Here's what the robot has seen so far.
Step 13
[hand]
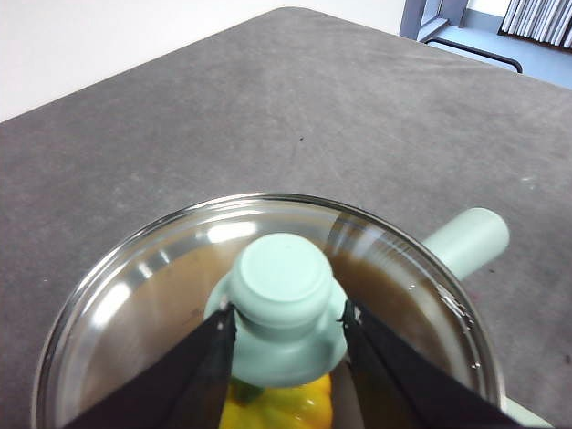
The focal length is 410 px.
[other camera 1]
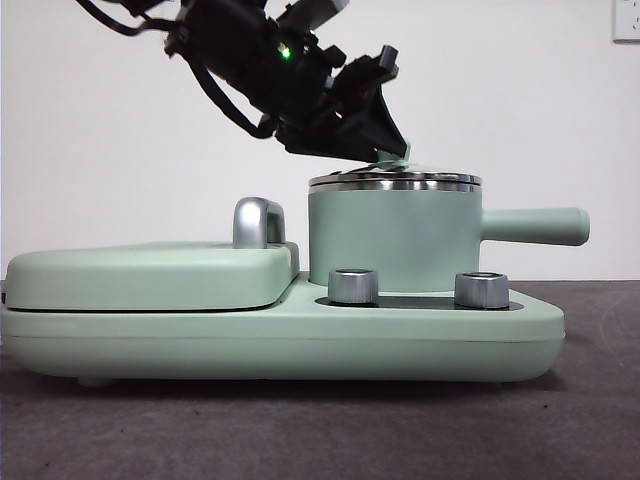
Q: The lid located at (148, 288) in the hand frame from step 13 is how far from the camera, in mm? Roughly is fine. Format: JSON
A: {"answer_mm": 177}
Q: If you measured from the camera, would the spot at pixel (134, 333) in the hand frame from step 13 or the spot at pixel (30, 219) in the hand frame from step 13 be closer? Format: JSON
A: {"answer": "spot at pixel (134, 333) in the hand frame from step 13"}
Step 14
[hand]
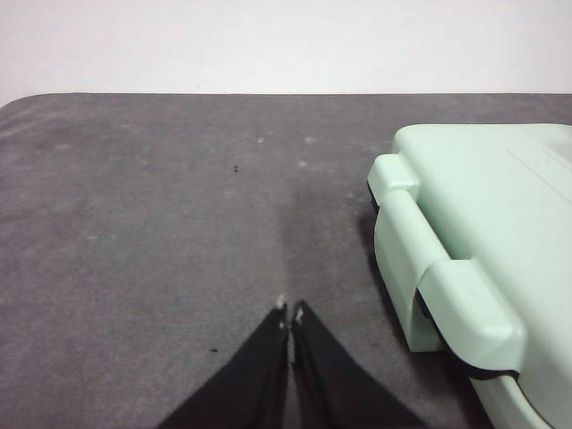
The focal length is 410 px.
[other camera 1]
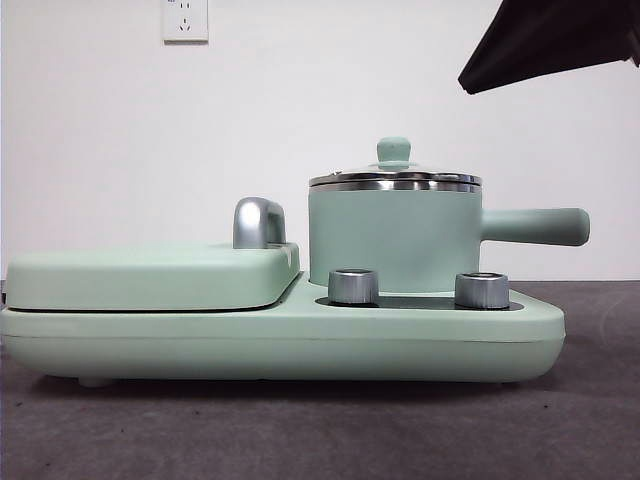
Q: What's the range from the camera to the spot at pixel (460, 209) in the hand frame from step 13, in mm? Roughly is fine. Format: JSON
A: {"answer_mm": 422}
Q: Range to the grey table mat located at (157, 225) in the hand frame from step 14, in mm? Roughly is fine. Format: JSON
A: {"answer_mm": 360}
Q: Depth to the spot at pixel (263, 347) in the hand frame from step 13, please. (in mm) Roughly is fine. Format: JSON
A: {"answer_mm": 126}
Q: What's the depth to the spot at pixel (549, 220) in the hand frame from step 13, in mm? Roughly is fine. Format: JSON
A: {"answer_mm": 416}
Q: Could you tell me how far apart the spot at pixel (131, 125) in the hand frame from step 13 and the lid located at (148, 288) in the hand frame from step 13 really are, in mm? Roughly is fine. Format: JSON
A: {"answer_mm": 373}
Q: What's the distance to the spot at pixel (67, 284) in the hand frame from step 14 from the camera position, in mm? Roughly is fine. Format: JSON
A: {"answer_mm": 297}
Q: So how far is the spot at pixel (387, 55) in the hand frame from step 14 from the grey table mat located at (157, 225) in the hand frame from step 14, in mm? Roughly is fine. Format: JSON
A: {"answer_mm": 495}
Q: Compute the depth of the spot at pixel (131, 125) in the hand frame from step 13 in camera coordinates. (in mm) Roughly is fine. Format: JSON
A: {"answer_mm": 500}
